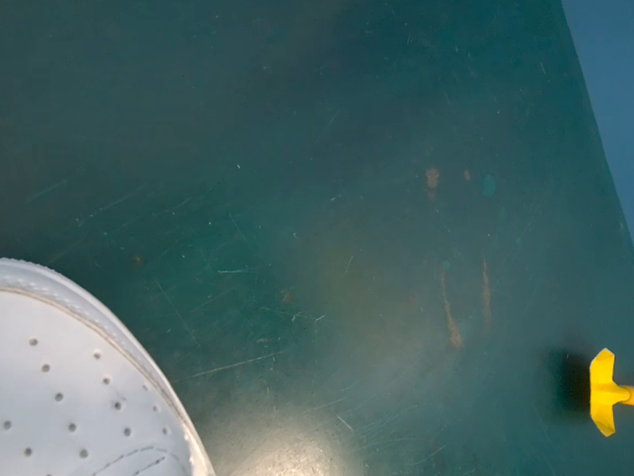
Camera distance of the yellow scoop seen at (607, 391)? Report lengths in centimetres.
About 36.8 cm
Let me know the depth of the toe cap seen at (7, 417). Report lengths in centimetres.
About 8.9 cm
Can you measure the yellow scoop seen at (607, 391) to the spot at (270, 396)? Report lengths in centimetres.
About 35.4 cm
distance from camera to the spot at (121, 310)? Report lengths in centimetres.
About 14.9 cm
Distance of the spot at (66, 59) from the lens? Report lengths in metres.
About 0.156 m
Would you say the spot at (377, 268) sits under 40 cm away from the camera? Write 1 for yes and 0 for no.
1
